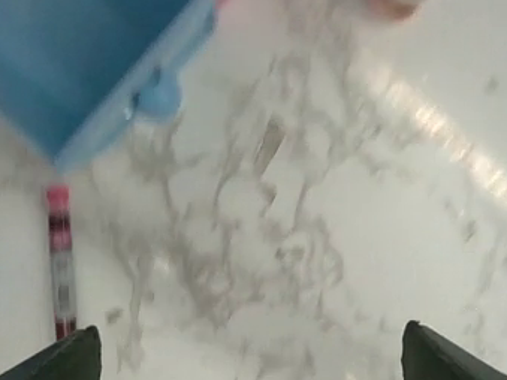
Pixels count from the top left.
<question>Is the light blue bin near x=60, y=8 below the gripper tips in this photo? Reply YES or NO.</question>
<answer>NO</answer>
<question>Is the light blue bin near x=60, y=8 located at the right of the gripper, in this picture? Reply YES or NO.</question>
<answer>NO</answer>
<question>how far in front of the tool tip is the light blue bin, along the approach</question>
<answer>roughly 15.3 cm</answer>
